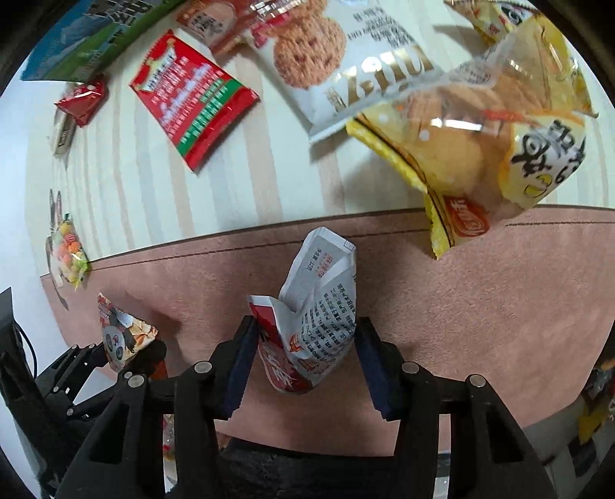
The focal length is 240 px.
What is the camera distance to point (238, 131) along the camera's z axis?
97 mm

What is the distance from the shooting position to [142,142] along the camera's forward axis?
4.42 inches

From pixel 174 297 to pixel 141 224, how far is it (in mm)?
55

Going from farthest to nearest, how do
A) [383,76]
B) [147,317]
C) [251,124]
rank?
[147,317], [251,124], [383,76]

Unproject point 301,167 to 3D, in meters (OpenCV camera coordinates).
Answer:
(-0.002, -0.039, 0.095)

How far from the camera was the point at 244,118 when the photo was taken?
0.310 feet

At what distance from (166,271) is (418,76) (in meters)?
0.17

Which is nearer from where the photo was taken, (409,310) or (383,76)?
(383,76)

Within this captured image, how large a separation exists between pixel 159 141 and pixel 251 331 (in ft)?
0.40

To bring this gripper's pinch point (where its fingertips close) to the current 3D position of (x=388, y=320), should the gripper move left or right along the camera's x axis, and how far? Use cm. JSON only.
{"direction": "right", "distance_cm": 3.8}

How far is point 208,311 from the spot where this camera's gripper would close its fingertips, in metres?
0.06

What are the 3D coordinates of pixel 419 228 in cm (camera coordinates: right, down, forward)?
(4.8, -1.3, 9.1)

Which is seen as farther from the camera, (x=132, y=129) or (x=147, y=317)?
(x=147, y=317)

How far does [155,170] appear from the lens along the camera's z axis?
0.12m

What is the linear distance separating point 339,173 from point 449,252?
0.194ft

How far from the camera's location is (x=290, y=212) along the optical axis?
0.335ft

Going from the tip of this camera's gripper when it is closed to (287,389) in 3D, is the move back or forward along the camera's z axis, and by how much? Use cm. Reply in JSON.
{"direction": "back", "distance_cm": 2.4}

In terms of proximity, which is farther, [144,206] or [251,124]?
[144,206]

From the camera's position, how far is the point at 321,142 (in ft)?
0.29

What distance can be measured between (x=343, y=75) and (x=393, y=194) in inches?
2.25

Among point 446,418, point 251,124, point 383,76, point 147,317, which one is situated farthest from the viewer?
point 147,317

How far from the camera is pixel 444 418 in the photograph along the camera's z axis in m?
0.12

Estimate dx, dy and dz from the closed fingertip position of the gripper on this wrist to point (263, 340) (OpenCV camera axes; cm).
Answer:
(-2.2, 0.2, -2.2)

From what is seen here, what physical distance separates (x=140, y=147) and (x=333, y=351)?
168 millimetres

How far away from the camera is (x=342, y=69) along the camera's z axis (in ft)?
0.25

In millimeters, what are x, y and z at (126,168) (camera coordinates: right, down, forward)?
(-126, -64, 121)

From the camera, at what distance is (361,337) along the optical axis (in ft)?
0.32
